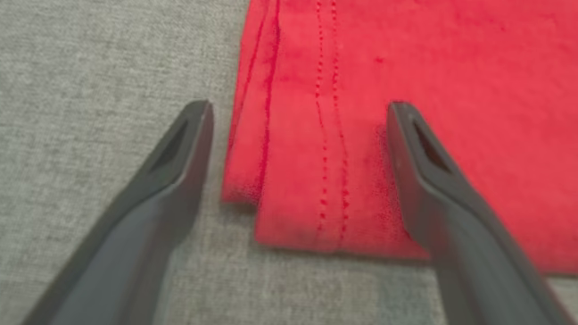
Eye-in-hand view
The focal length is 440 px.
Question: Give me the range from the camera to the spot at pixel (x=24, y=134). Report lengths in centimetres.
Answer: approx. 10.4 cm

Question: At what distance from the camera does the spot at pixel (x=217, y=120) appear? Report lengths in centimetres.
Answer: approx. 11.3 cm

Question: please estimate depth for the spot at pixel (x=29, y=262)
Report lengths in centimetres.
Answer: approx. 9.3 cm

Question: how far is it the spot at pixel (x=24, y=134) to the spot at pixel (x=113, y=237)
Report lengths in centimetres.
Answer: approx. 5.1 cm

